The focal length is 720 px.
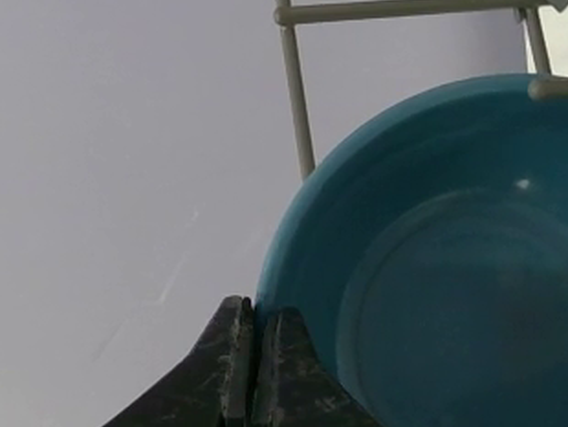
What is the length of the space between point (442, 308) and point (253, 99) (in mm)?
252

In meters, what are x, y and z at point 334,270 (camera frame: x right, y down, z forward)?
(0.011, 0.013, 0.160)

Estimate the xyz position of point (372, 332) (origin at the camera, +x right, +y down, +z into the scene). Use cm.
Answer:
(2.1, 2.8, 16.6)

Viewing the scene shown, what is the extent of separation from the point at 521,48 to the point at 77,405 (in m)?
0.324

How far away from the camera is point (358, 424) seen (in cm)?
8.3

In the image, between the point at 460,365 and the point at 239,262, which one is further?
the point at 239,262

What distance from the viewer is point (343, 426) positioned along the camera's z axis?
0.081 meters

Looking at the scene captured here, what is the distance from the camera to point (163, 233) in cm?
39.6

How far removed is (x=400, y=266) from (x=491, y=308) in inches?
0.94

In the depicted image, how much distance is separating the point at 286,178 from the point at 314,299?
251mm

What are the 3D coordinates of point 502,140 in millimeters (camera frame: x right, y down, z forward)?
(48, -16, 156)

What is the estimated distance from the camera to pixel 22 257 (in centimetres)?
38.6

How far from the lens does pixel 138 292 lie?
15.60 inches

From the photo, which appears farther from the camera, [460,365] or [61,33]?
[61,33]

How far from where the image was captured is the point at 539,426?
167mm

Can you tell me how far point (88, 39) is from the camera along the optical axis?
15.02 inches

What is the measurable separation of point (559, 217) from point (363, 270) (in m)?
0.048

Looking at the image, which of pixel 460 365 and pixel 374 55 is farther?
pixel 374 55

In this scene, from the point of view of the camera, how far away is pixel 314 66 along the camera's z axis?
0.400 m

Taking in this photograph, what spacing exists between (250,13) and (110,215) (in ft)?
0.436

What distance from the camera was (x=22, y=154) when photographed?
15.02 inches
